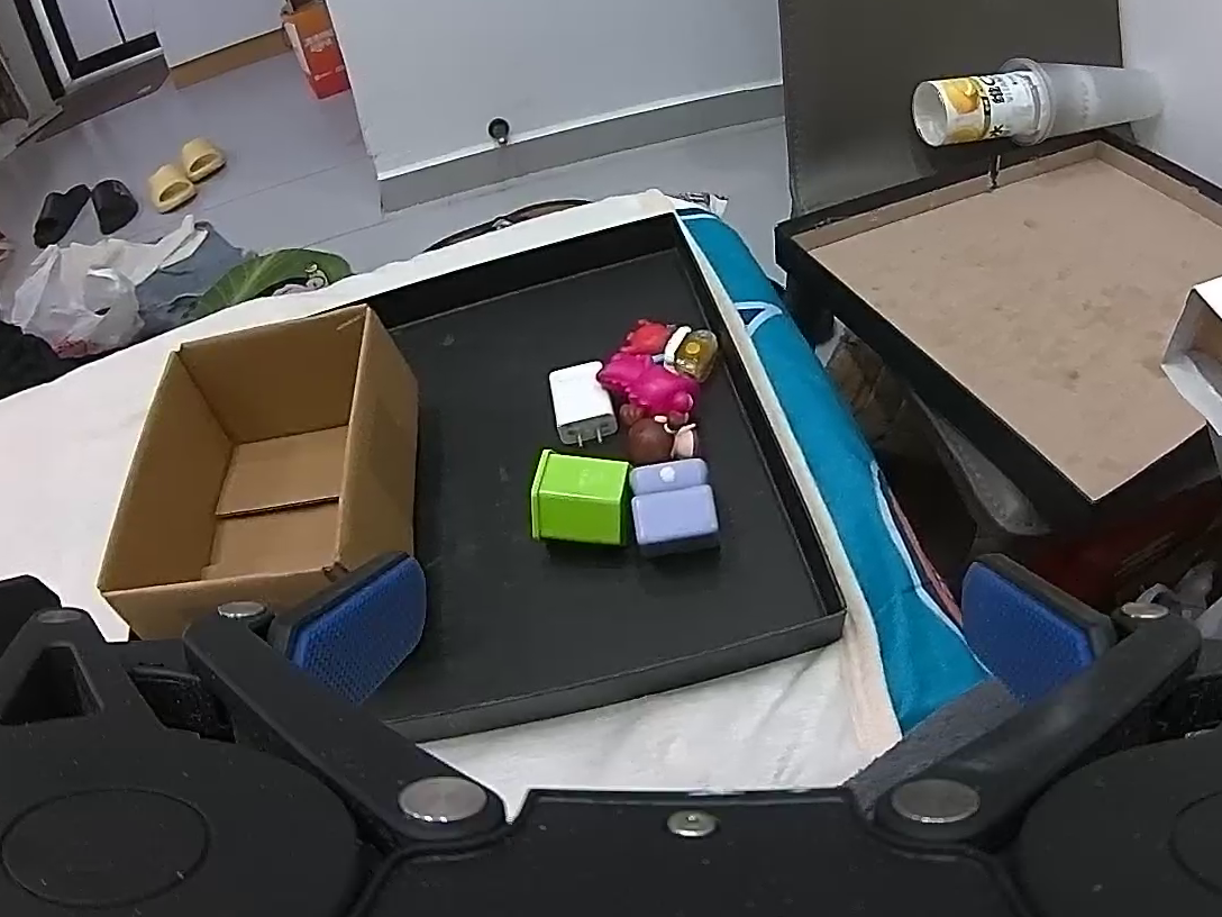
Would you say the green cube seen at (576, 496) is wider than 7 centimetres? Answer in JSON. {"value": false}
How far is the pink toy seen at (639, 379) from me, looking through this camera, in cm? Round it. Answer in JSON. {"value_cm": 54}
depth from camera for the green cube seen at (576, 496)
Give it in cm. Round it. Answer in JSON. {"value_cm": 45}
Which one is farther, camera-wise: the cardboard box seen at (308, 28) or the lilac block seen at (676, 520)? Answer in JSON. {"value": "cardboard box"}
